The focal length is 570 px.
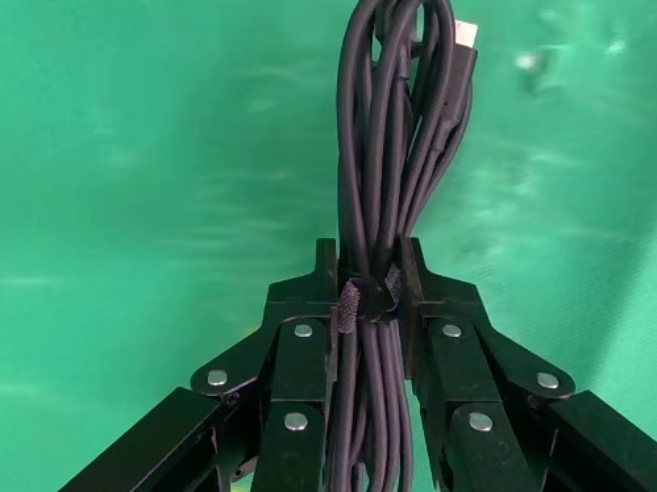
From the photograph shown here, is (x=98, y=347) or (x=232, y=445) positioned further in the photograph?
(x=98, y=347)

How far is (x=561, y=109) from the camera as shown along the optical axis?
18.8 centimetres

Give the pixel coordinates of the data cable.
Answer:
[396, 123]

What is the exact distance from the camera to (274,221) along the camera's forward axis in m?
0.201

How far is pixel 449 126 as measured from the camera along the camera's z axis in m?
0.152

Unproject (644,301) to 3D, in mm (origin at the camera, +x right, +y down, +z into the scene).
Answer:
(111, 20, 198)

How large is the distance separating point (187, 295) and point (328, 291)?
8.4 centimetres

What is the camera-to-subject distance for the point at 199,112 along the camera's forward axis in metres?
0.195

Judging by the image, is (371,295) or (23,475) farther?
(23,475)

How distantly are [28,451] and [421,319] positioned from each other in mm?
181

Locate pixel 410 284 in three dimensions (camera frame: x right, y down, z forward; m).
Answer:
(0.020, 0.009, 0.139)

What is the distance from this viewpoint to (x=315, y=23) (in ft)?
0.615

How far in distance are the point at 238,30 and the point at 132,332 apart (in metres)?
0.113

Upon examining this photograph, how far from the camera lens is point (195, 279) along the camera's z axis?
0.206m

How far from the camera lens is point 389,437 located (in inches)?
6.22

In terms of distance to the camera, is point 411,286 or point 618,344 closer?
point 411,286

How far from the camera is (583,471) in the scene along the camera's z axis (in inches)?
3.77

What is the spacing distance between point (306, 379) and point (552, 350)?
13.0 centimetres
